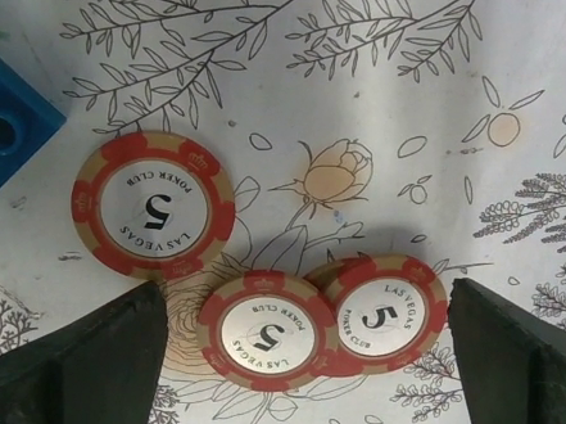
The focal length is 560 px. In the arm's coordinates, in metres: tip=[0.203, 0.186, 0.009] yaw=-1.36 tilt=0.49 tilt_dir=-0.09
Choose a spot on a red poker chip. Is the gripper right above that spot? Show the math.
Red poker chip: pixel (386, 292)
Going straight down, the gripper lands at: (307, 292)
Error right in the picture ≈ 0.023 m
Error up in the picture ≈ -0.004 m
Picture right, in the arm's axes = (cos(yaw), sin(yaw)) = (cos(-1.36), sin(-1.36)) = (0.209, -0.978)
Picture up, in the arm's axes = (-sin(yaw), cos(yaw)) = (0.978, 0.209)
Move = error right · picture right + error up · picture up = 0.023 · (0.209, -0.978) + (-0.004) · (0.978, 0.209) = (0.001, -0.023) m
Goal = tip + move = (0.203, 0.186) + (0.001, -0.023) = (0.204, 0.163) m
Length of the move = √(0.001² + (-0.023)²) = 0.023 m
Lined up (within 0.02 m)? 0.023 ≥ 0.02, so no
